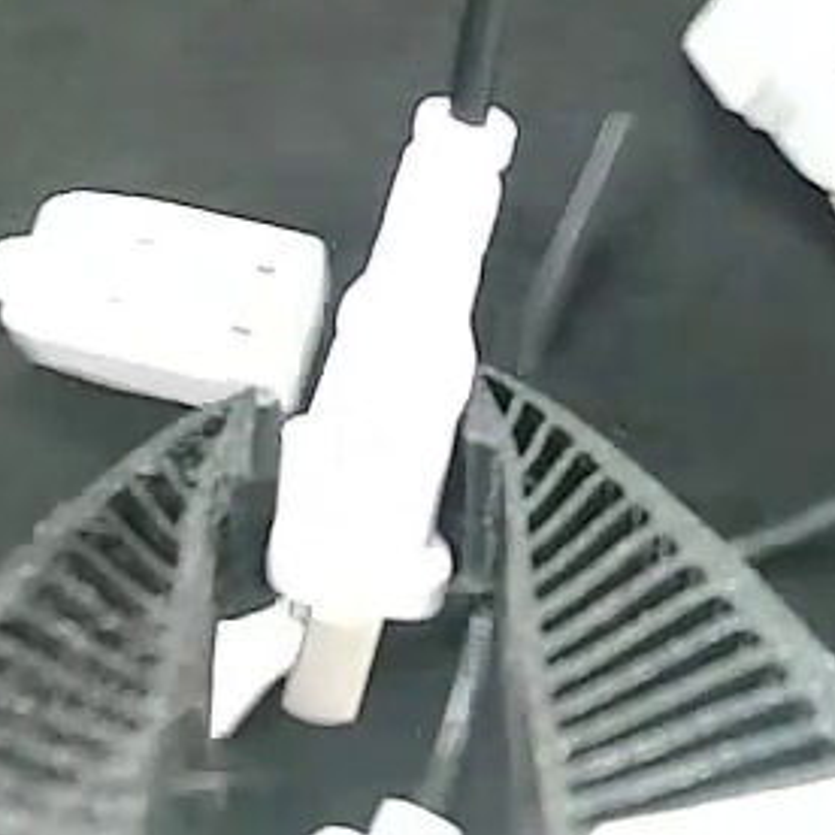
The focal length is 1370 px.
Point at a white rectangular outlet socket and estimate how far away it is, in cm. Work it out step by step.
Pixel: (155, 291)
Edges: (135, 391), (173, 204)
Size in pixels = √((173 − 135)² + (391 − 204)²) = 191 px
True size ≈ 3.3 cm
Distance from the camera = focal length × true size / size in pixels = 1370 × 3.3 / 191 = 23.7 cm
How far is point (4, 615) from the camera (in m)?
0.094
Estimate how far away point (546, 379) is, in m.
0.257
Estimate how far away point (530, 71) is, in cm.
28.7
